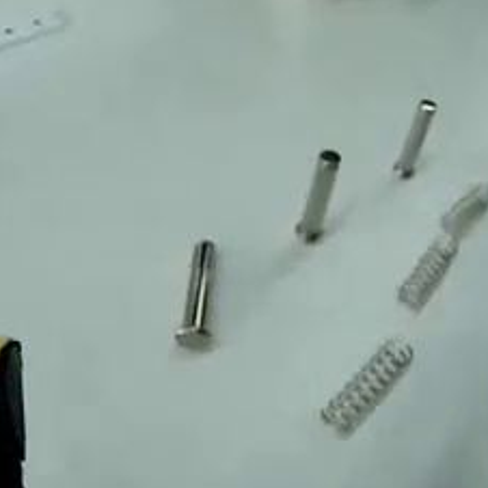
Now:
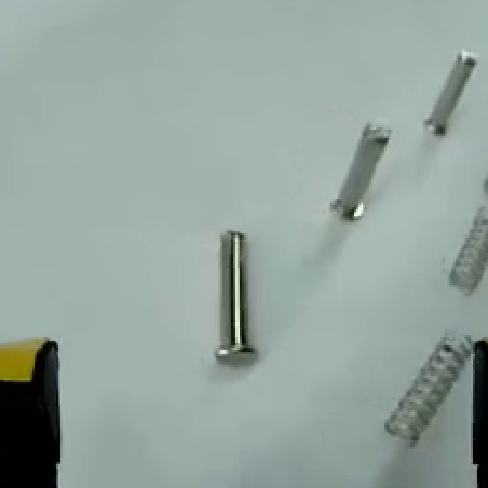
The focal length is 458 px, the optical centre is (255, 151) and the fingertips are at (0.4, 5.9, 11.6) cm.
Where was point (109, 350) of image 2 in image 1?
[81, 339]
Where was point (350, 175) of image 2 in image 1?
[310, 200]
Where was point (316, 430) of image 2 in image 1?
[259, 412]
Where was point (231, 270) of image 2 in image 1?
[200, 272]
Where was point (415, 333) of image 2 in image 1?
[359, 340]
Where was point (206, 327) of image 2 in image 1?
[172, 318]
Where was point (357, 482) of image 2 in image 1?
[297, 464]
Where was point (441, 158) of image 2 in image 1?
[404, 197]
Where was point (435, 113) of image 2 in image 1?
[402, 157]
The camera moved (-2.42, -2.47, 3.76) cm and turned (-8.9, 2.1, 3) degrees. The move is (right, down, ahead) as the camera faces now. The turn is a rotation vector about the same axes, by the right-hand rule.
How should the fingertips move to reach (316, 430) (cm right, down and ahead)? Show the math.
Match in image 1: (259, 412)
Lens distortion: too large to triangulate
Depth by eye ≈ 15.6 cm
Right of the camera ≈ 2.4 cm
Down from the camera ≈ 11.1 cm
Offset = (right, down, depth) − fingertips = (2.4, 11.1, 15.6) − (0.4, 5.9, 11.6) = (2.0, 5.2, 4.0) cm
Between the fingers? no
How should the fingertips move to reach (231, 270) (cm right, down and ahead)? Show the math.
Match in image 1: (200, 272)
Lens distortion: small
Without the rotation = (200, 272) rotated by (8.9, -2.1, -3) degrees = (189, 202)
Parallax in y = 202 − 270 = -68 px
Pixels from centre = 202 − 151 = 51 px
Depth = (focal length × move down − pixels from centre × move ahead) ÷ parallax = (458 × (-2.47) − 51 × 3.76) ÷ (-68) = (-1131.26 − 191.76) ÷ (-68) = -1323.02 ÷ (-68) = 19.5 cm
Right of the camera ≈ -1.0 cm
Down from the camera ≈ 5.2 cm
Offset = (right, down, depth) − fingertips = (-1.0, 5.2, 19.5) − (0.4, 5.9, 11.6) = (-1.4, -0.7, 7.9) cm
Between the fingers? no
